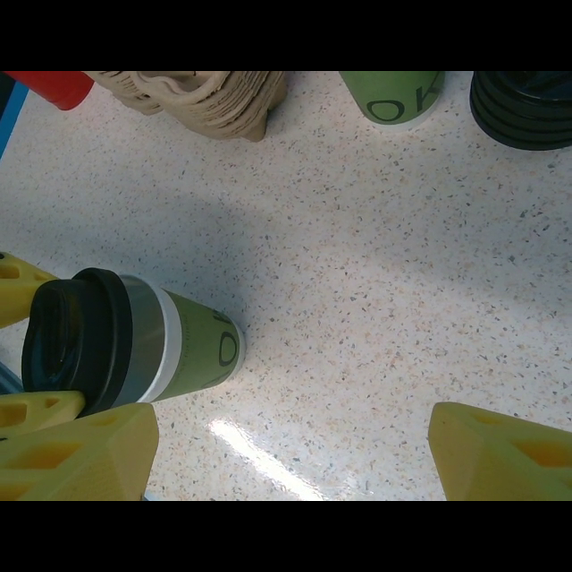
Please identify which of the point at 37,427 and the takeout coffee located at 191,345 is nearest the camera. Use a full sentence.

Between the point at 37,427 and the takeout coffee located at 191,345, the one more in the foreground is the point at 37,427.

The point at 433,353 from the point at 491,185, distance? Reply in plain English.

Straight-line distance, the point at 433,353 to the point at 491,185: 0.126 m.

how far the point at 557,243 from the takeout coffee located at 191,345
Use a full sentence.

distance from the point at 557,243 to the takeout coffee located at 191,345 is roughly 0.243 m

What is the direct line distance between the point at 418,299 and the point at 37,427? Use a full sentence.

The segment joining the point at 418,299 and the point at 37,427 has a length of 0.234 m.

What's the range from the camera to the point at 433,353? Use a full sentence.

The point at 433,353 has a depth from the camera of 0.241 m.

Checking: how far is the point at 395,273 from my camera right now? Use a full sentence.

Judging by eye, the point at 395,273 is 0.262 m from the camera.

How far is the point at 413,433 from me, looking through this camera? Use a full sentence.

The depth of the point at 413,433 is 0.237 m.

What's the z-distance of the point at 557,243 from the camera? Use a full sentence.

The estimated depth of the point at 557,243 from the camera is 0.223 m.

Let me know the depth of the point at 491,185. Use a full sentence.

The camera sees the point at 491,185 at a depth of 0.246 m.

